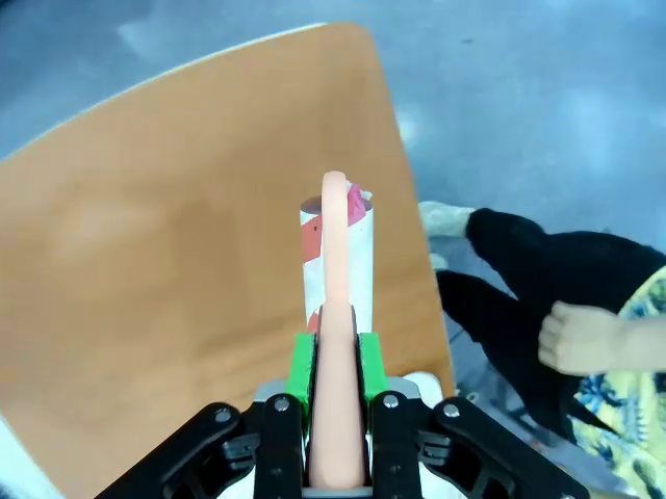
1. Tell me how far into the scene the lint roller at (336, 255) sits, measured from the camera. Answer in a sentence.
The camera sees the lint roller at (336, 255) at a depth of 0.162 m.
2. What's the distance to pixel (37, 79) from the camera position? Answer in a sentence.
Pixel (37, 79) is at a depth of 0.830 m.
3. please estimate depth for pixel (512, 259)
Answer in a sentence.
Looking through the camera, pixel (512, 259) is about 0.670 m away.
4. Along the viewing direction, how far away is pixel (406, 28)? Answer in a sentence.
In this image, the depth of pixel (406, 28) is roughly 1.055 m.
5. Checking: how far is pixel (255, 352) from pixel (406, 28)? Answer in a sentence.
The real-world distance between pixel (255, 352) and pixel (406, 28) is approximately 1.125 m.
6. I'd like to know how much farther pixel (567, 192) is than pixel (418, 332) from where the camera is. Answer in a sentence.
The depth of pixel (567, 192) exceeds that of pixel (418, 332) by 0.965 m.
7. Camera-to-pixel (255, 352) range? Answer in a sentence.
Looking through the camera, pixel (255, 352) is about 0.369 m away.
